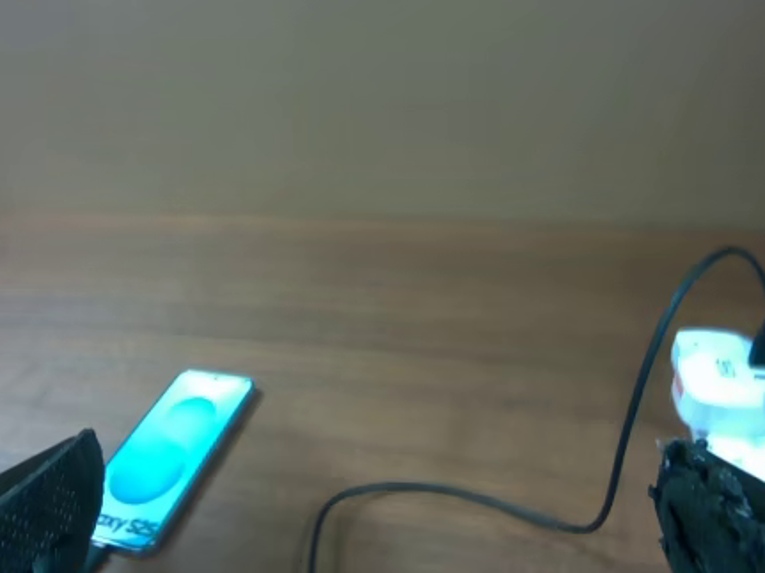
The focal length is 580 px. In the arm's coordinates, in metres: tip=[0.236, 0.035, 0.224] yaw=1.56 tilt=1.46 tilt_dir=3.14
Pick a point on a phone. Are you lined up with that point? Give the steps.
Phone: at (157, 467)
Spot straight below the gripper: below the picture
Error right in the picture ≈ -0.166 m
Error up in the picture ≈ 0.192 m
Picture right, in the arm's axes = (cos(yaw), sin(yaw)) = (cos(1.56), sin(1.56)) = (0.011, 1.000)
Picture up, in the arm's axes = (-sin(yaw), cos(yaw)) = (-1.000, 0.011)
Move = error right · picture right + error up · picture up = -0.166 · (0.011, 1.000) + 0.192 · (-1.000, 0.011) = (-0.194, -0.164) m
Target = tip + move = (0.236, 0.035) + (-0.194, -0.164) = (0.042, -0.129) m
Distance to move = √((-0.194)² + (-0.164)²) = 0.254 m
Lined up (within 0.02 m)? 0.254 ≥ 0.02, so no
